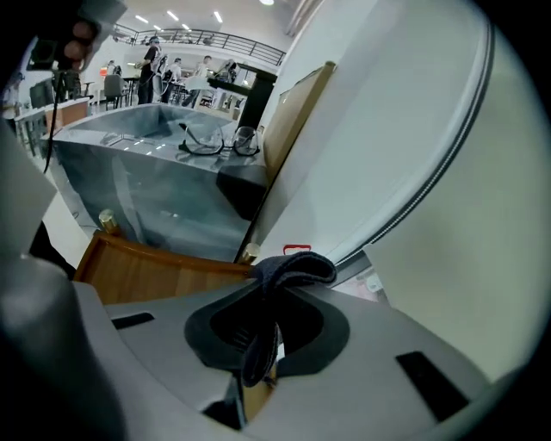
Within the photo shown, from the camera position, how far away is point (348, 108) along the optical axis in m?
0.102

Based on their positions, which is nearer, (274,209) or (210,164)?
(210,164)

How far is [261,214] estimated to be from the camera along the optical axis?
28.4cm

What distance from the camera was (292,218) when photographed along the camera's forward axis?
0.680ft

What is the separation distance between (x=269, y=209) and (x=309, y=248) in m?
0.123

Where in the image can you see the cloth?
[288, 270]

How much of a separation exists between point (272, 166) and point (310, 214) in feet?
0.402

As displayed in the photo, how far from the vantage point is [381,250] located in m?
0.221

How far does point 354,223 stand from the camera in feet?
0.776

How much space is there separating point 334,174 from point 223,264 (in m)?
0.213

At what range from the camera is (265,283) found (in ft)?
0.301

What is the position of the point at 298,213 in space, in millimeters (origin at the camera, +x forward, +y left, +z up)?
(200, -38, 6)

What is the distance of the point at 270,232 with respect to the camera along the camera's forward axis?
0.737 ft

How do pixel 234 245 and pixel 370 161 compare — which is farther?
pixel 234 245

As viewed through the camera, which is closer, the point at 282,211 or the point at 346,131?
the point at 346,131

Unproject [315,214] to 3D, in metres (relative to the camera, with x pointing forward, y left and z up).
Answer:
(0.207, -0.068, 0.003)

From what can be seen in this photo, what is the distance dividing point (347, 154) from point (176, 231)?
0.286 meters

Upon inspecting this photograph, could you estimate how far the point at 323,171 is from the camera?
0.154 m
